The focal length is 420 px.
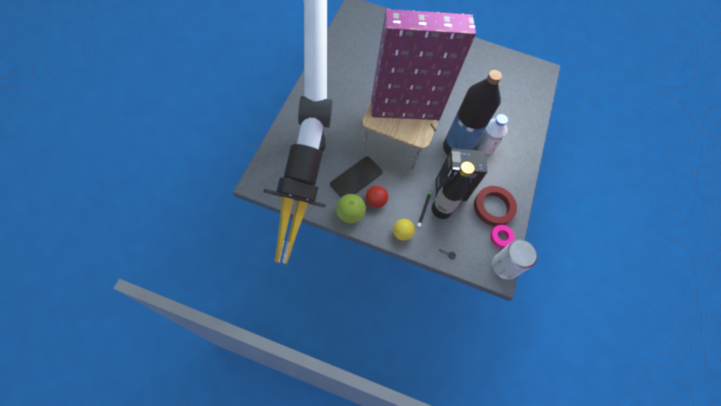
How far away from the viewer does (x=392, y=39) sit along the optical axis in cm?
88.4

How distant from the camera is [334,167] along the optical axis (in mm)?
1201

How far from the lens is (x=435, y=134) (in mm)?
1280

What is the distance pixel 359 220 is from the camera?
1.101m

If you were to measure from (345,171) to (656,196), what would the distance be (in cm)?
166.5

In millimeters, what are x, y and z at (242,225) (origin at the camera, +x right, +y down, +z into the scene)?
(-496, 93, 1765)

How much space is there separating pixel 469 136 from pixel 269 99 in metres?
1.225

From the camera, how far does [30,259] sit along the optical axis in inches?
64.24

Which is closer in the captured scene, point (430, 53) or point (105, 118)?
point (430, 53)

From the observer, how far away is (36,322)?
153.7cm

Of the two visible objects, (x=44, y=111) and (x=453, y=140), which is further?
(x=44, y=111)

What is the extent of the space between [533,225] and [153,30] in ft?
6.985

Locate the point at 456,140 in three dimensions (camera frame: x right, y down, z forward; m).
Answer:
(0.270, -0.175, 1.176)

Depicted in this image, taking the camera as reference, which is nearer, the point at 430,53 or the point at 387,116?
the point at 430,53

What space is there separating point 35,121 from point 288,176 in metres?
1.800

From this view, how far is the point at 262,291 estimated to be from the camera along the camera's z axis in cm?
165.5

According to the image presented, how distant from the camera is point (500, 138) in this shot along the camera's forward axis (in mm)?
1180
